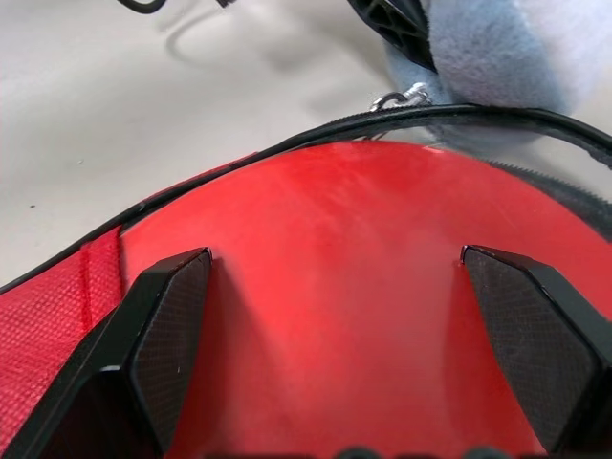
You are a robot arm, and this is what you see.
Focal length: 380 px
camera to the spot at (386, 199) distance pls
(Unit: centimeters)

Estimated at 11.3 cm.

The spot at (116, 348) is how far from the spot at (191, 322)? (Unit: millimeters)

Just about 26 mm.

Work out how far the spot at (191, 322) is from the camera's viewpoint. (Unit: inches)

3.4 in.

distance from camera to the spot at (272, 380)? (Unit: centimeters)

8.7 cm, roughly.

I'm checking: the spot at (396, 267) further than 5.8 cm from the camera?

Yes.

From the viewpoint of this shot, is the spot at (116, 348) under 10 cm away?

Yes.

